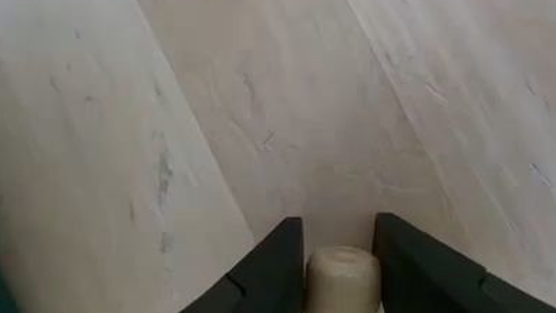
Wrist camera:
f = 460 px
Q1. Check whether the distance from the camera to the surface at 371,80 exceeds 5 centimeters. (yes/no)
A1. Yes.

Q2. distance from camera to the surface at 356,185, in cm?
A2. Approx. 10.2 centimeters.

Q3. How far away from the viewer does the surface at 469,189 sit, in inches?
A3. Approx. 3.8 inches.

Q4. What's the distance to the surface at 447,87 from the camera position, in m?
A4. Approx. 0.095 meters.

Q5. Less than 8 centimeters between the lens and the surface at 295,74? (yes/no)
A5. No.

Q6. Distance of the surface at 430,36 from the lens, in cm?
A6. Approx. 9.5 centimeters.

